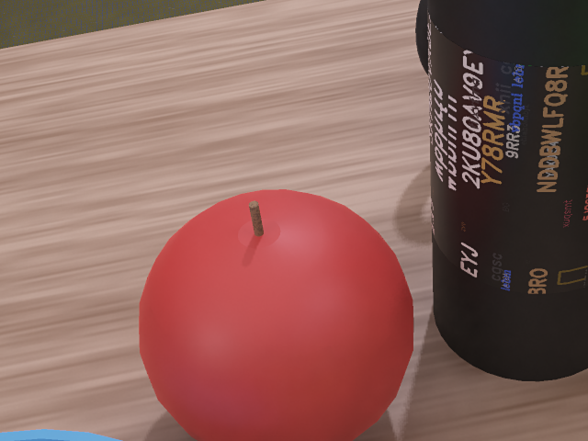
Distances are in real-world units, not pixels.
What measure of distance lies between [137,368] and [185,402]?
7.1 centimetres

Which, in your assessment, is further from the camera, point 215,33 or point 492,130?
point 215,33

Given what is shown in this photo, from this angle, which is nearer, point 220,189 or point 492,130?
point 492,130

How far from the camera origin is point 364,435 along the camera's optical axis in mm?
277

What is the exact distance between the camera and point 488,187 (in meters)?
0.239

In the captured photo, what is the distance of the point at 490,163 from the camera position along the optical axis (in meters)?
0.233

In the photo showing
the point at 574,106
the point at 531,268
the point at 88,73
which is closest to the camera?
the point at 574,106

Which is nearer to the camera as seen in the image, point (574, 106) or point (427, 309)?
point (574, 106)

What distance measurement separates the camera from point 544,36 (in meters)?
0.203

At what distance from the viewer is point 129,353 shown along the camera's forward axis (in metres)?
0.312

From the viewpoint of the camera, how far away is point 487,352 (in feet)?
0.926

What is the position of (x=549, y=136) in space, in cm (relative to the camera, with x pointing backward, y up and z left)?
(-22.1, 2.0, -6.1)

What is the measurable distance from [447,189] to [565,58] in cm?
5.8

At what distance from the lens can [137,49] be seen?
1.493 ft

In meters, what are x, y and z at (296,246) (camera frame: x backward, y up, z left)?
(-0.238, -0.007, -0.001)

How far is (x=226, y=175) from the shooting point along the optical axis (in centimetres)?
37.5

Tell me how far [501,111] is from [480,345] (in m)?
0.090

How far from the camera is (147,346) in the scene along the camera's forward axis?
24.7 centimetres

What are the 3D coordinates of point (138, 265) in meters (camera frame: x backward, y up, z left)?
(-0.343, -0.016, 0.058)

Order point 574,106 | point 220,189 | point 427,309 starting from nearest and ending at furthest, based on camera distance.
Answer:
point 574,106 → point 427,309 → point 220,189

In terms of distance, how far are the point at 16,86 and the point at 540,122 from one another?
0.297m

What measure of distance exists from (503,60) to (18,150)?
10.09 inches

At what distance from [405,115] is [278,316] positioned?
184 mm
